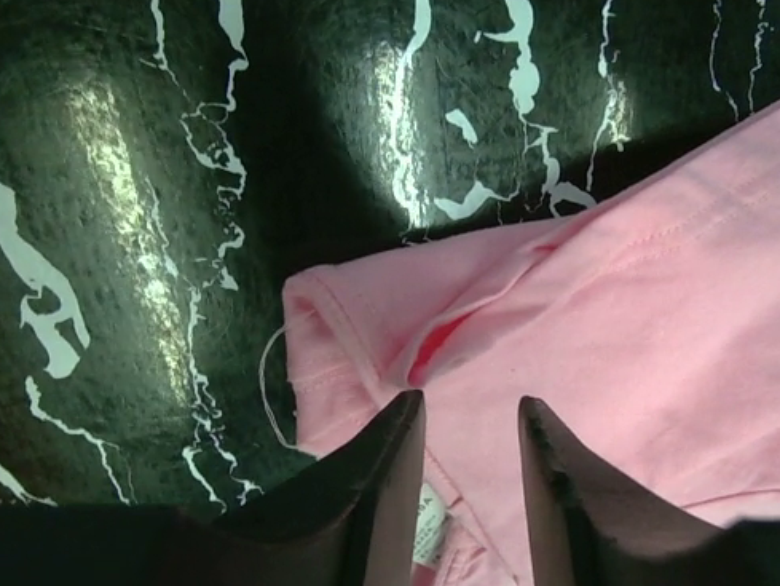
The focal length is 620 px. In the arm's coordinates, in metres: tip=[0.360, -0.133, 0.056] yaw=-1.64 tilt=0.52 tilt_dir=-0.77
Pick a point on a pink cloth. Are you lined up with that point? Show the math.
Pink cloth: pixel (755, 328)
Where the gripper would land: (448, 374)
Error right in the image ≈ 0.109 m
Error up in the image ≈ -0.006 m, after correcting for the viewing angle (in raw pixels, the point is above the landing spot)
Image right, in the arm's axes = (cos(yaw), sin(yaw)) = (cos(-1.64), sin(-1.64)) = (-0.069, -0.998)
Image up, in the arm's axes = (-sin(yaw), cos(yaw)) = (0.998, -0.069)
Move = error right · image right + error up · image up = 0.109 · (-0.069, -0.998) + (-0.006) · (0.998, -0.069) = (-0.014, -0.108) m
Target = tip + move = (0.360, -0.133) + (-0.014, -0.108) = (0.346, -0.241) m
Distance to move = √((-0.014)² + (-0.108)²) = 0.109 m
Lined up (within 0.02 m)? 0.109 ≥ 0.02, so no
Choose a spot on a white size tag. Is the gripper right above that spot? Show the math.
White size tag: pixel (433, 508)
Where the gripper would land: (448, 374)
Error right in the image ≈ 0.002 m
Error up in the image ≈ -0.068 m
Image right, in the arm's axes = (cos(yaw), sin(yaw)) = (cos(-1.64), sin(-1.64)) = (-0.069, -0.998)
Image up, in the arm's axes = (-sin(yaw), cos(yaw)) = (0.998, -0.069)
Move = error right · image right + error up · image up = 0.002 · (-0.069, -0.998) + (-0.068) · (0.998, -0.069) = (-0.068, 0.003) m
Target = tip + move = (0.360, -0.133) + (-0.068, 0.003) = (0.292, -0.130) m
Distance to move = √((-0.068)² + 0.003²) = 0.068 m
Lined up (within 0.02 m)? 0.068 ≥ 0.02, so no
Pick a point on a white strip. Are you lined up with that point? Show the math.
White strip: pixel (32, 267)
Where the gripper would land: (448, 374)
Error right in the image ≈ -0.093 m
Error up in the image ≈ 0.032 m
Image right, in the arm's axes = (cos(yaw), sin(yaw)) = (cos(-1.64), sin(-1.64)) = (-0.069, -0.998)
Image up, in the arm's axes = (-sin(yaw), cos(yaw)) = (0.998, -0.069)
Move = error right · image right + error up · image up = -0.093 · (-0.069, -0.998) + 0.032 · (0.998, -0.069) = (0.038, 0.091) m
Target = tip + move = (0.360, -0.133) + (0.038, 0.091) = (0.398, -0.042) m
Distance to move = √(0.038² + 0.091²) = 0.099 m
Lined up (within 0.02 m)? 0.099 ≥ 0.02, so no
